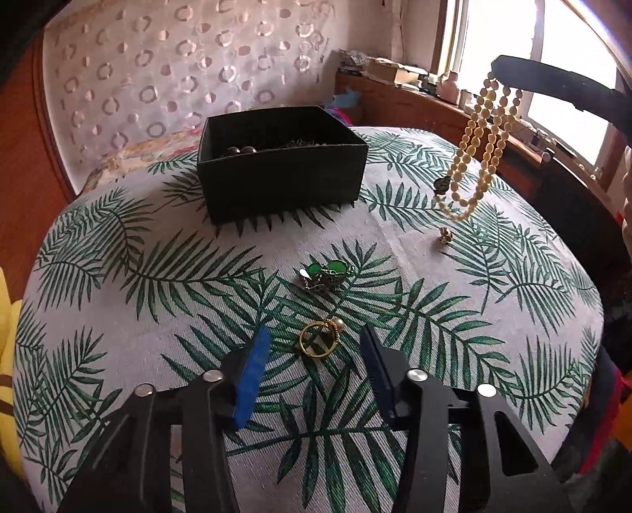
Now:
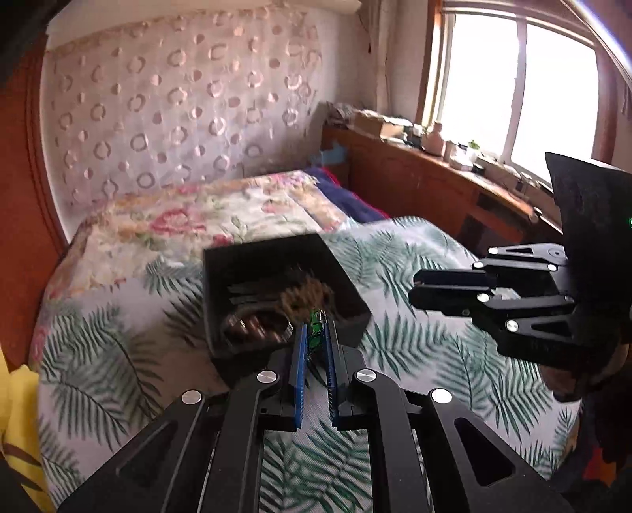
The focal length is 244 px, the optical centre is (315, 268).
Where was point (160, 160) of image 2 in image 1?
[170, 109]
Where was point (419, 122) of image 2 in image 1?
[434, 72]
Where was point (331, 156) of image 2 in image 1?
[343, 100]
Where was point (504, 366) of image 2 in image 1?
[520, 252]
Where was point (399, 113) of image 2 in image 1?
[414, 62]
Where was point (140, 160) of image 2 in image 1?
[149, 111]
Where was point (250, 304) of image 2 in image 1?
hidden
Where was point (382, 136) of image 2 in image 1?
[396, 82]
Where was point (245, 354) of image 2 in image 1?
[233, 165]
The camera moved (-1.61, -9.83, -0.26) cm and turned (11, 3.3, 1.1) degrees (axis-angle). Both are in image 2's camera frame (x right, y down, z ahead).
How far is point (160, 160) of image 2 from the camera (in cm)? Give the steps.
In image 1: (170, 109)
Lens distortion: too large to triangulate
Depth by eye: about 145.6 cm
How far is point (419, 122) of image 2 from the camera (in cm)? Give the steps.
In image 1: (434, 72)
Lens distortion: too large to triangulate
Depth by eye: about 156.0 cm
